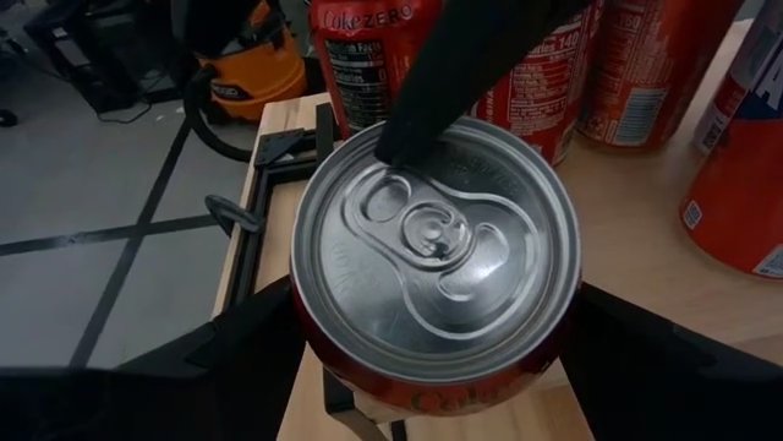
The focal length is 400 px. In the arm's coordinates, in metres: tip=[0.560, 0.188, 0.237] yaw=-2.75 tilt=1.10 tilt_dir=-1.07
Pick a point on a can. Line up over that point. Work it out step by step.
Can: pixel (436, 250)
Going straight down, the gripper lands at: (430, 293)
Error right in the picture ≈ 0.005 m
Error up in the picture ≈ -0.009 m, after correcting for the viewing angle (in raw pixels, the point is above the landing spot)
Picture right, in the arm's axes = (cos(yaw), sin(yaw)) = (cos(-2.75), sin(-2.75)) = (-0.924, -0.382)
Picture up, in the arm's axes = (-sin(yaw), cos(yaw)) = (0.382, -0.924)
Move = error right × picture right + error up × picture up = 0.005 × (-0.924, -0.382) + (-0.009) × (0.382, -0.924) = (-0.008, 0.006) m
New position = tip + move = (0.560, 0.188) + (-0.008, 0.006) = (0.552, 0.194) m
Distance to move = √((-0.008)² + 0.006²) = 0.010 m
Lined up to begin with (within 0.02 m)? 0.010 < 0.02, so yes
